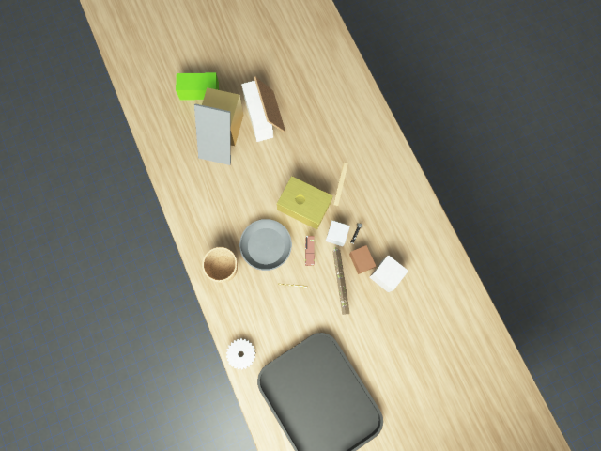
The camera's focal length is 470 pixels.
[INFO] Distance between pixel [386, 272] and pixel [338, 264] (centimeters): 9.6 cm
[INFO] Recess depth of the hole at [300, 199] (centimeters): 0.9 cm
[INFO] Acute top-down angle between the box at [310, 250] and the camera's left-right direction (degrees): 90 degrees
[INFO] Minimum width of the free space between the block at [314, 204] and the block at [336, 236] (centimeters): 2.0 cm
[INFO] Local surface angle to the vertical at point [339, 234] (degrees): 90 degrees
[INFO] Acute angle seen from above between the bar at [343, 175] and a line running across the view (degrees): 77 degrees
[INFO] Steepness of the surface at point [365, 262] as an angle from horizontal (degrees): 0 degrees
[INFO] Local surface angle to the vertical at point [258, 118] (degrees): 89 degrees
